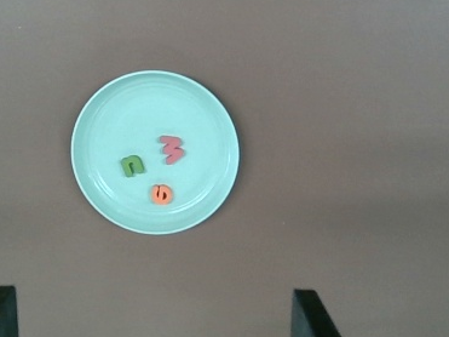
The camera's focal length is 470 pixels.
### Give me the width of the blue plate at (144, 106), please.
20cm

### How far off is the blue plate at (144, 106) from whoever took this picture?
56cm

